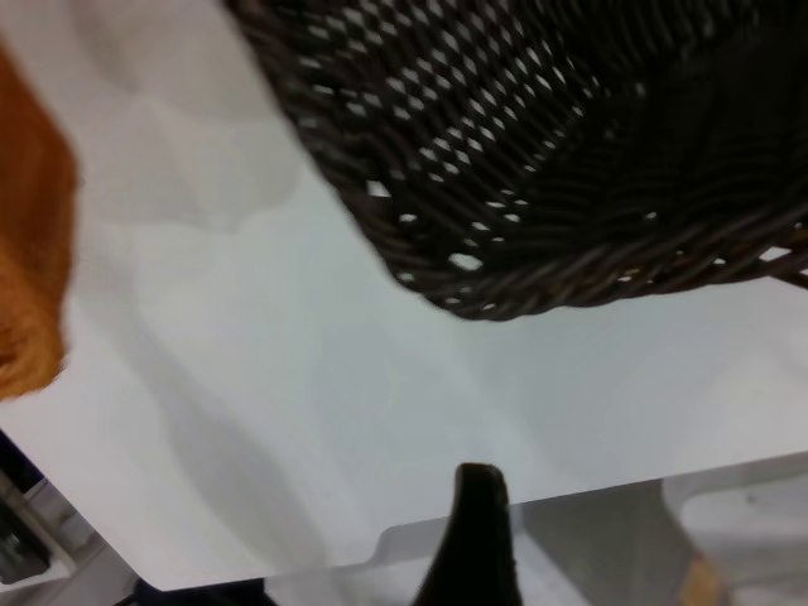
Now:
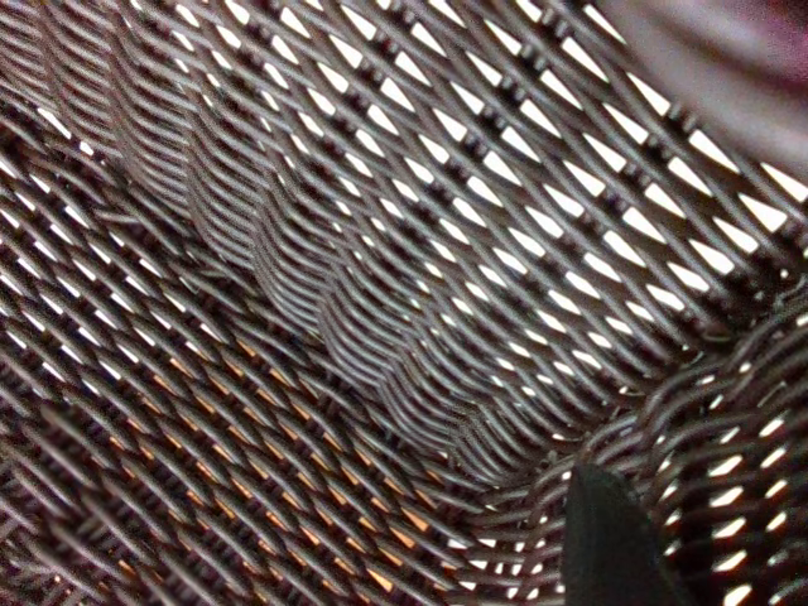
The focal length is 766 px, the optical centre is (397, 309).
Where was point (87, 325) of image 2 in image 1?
out of view
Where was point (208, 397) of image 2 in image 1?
out of view
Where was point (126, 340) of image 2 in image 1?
out of view
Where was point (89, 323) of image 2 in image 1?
out of view
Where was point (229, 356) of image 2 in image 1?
out of view
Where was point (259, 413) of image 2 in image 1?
out of view
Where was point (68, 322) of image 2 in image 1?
out of view
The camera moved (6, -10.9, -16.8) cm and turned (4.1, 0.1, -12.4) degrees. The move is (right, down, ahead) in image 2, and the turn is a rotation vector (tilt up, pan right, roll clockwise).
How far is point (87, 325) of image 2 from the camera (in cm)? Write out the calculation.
Same point in image 1: out of view, so can't triangulate
Depth by eye ~ 23.5 cm
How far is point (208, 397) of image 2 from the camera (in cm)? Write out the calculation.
Same point in image 1: out of view, so can't triangulate
Depth by eye ~ 23.2 cm
